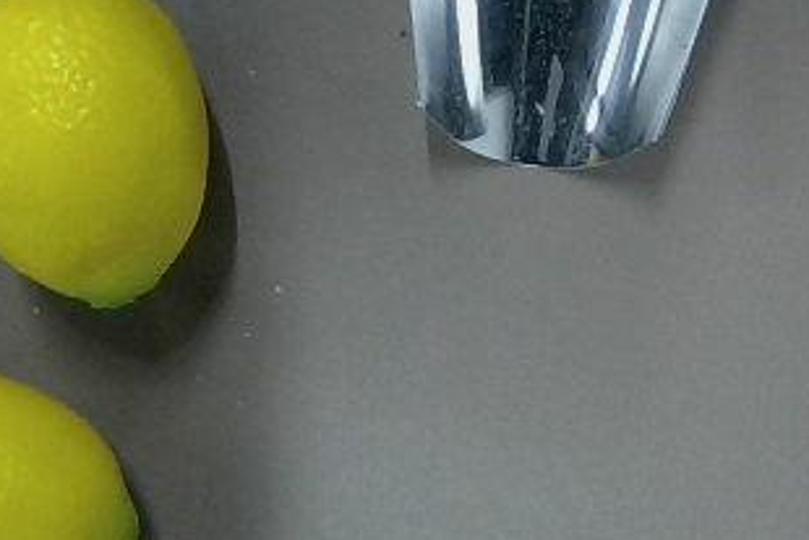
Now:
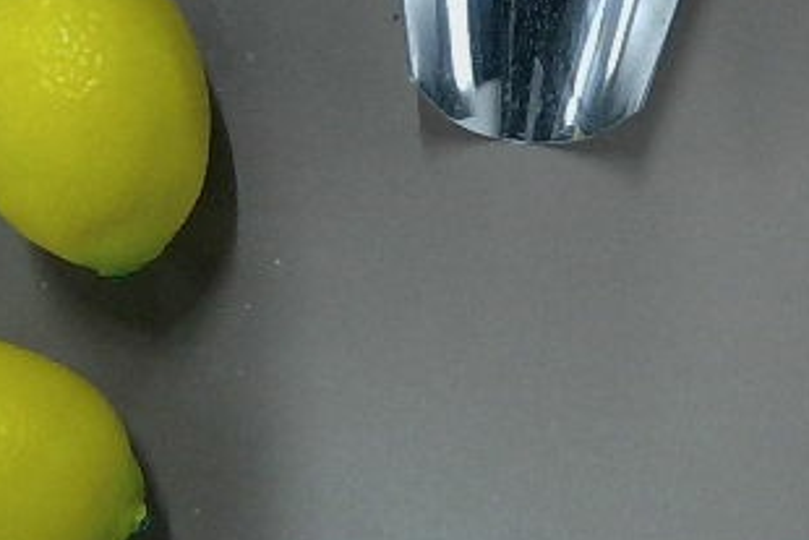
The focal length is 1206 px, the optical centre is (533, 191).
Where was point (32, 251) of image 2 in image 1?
[23, 280]
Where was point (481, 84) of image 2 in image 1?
[492, 106]
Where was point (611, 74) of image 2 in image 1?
[630, 97]
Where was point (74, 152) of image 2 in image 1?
[65, 182]
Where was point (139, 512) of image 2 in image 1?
out of view
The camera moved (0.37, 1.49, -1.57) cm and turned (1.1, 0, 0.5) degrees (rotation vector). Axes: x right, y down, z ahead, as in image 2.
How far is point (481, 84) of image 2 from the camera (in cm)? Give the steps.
In image 1: (492, 106)
Lens distortion: small
Corrected for the turn = (492, 106) rotated by (-1.1, 0, -0.5) degrees = (491, 130)
Parallax in y = 130 − 84 = 46 px
Pixels from centre = 130 − 191 = -61 px
Depth = (focal length × move down − pixels from centre × move ahead) / parallax = (1206 × 1.49 − (-61) × (-1.57)) / 46 = (1796.94 − 95.77) / 46 = 1701.17 / 46 = 37.0 cm
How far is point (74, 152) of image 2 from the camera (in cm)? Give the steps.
In image 1: (65, 182)
Lens distortion: small
Corrected for the turn = (65, 182) rotated by (-1.1, 0, -0.5) degrees = (65, 209)
Parallax in y = 209 − 152 = 57 px
Pixels from centre = 209 − 191 = 18 px
Depth = (focal length × move down − pixels from centre × move ahead) / parallax = (1206 × 1.49 − 18 × (-1.57)) / 57 = (1796.94 − (-28.26)) / 57 = 1825.2 / 57 = 32.0 cm
